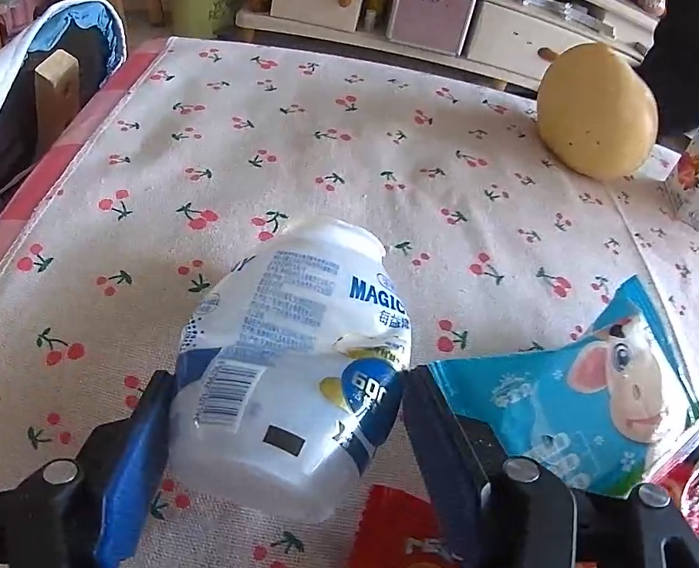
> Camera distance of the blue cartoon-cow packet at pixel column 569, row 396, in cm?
13.5 cm
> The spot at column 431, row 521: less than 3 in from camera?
No
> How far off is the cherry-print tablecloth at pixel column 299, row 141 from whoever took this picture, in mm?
225 mm
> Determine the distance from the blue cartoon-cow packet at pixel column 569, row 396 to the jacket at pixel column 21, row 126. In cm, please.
34.5 cm
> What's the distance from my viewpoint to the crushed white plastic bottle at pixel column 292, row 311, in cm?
12.2 cm
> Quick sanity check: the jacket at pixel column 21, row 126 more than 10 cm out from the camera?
Yes
